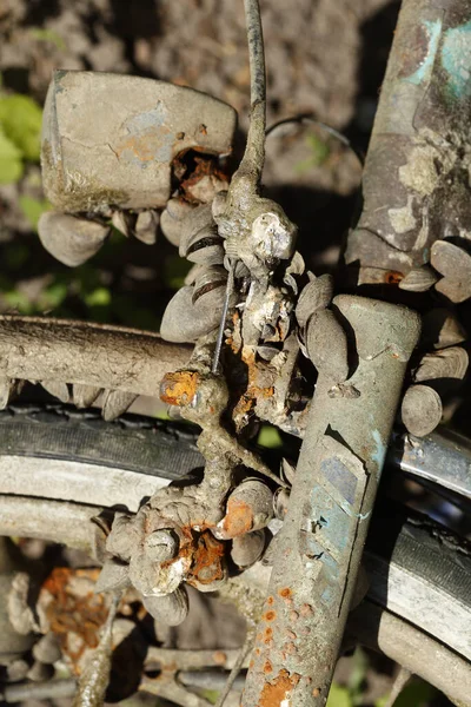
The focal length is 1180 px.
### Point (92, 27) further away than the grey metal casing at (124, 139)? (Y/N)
Y

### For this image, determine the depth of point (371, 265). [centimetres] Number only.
51.3

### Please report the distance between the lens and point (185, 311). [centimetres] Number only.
47.5

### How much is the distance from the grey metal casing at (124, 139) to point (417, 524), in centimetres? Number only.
21.0

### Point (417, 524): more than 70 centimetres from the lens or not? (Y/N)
N

